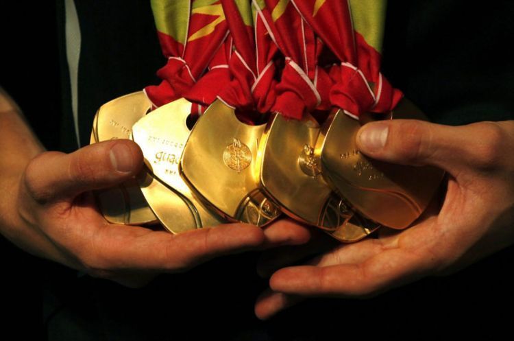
Pixel (160, 160) has a depth from the camera of 37 centimeters.
Along the camera's viewing axis, pixel (234, 211) is 36 centimeters out.
The distance from the gold medal at (164, 167) to pixel (234, 211) is 4 centimeters.
When the gold medal at (164, 167) and pixel (4, 99) are compared by camera distance, the farther is pixel (4, 99).
